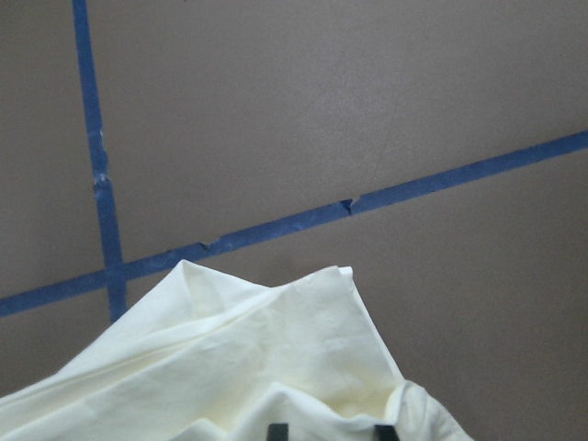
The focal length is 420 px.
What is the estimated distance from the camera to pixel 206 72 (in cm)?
27.3

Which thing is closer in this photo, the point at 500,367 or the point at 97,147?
the point at 500,367

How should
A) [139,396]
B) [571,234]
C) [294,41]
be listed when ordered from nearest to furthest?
[139,396] < [571,234] < [294,41]

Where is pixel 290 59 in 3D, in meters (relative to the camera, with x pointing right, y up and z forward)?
(-0.003, 0.103, 0.273)

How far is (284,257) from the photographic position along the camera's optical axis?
0.726 feet

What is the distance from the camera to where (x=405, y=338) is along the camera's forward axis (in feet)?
0.661

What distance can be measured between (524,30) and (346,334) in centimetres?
22.6

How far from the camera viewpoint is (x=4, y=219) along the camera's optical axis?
0.788 ft

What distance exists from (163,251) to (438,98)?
182 mm

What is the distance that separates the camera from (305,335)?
194 millimetres

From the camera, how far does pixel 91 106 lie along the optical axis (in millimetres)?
268

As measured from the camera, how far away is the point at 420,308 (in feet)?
0.679

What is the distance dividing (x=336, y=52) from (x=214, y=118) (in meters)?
0.090

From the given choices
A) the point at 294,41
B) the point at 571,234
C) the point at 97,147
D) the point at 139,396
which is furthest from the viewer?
the point at 294,41

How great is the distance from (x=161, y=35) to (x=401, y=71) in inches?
6.39

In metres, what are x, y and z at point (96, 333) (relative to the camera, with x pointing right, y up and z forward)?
(-0.099, -0.057, 0.210)

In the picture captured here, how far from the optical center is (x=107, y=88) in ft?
0.893

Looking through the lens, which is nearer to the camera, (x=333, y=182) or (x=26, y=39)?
(x=333, y=182)

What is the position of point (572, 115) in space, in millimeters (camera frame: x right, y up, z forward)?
(160, 60, 244)

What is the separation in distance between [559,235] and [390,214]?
0.281ft

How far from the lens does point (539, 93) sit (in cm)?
25.1

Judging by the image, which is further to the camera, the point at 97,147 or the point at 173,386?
the point at 97,147

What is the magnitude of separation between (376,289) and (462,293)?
42 millimetres
